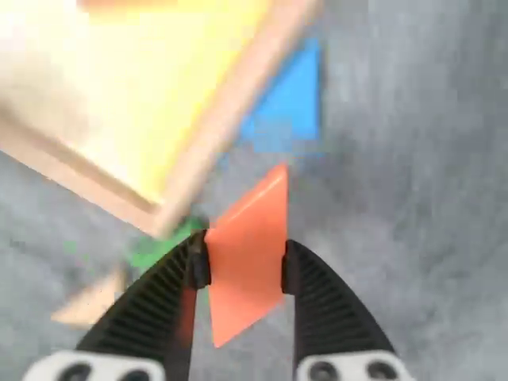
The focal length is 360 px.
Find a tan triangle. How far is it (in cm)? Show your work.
Pixel: (85, 309)
Endpoints: (67, 323), (125, 277)
Size in pixels = √((125 - 67)² + (323 - 277)²) = 74 px
Real size ≈ 3.9 cm
Distance = focal length × real size / size in pixels = 360 × 3.9 / 74 = 19.0 cm
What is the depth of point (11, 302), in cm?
19.0
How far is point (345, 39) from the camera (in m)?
0.146
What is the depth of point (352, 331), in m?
0.086
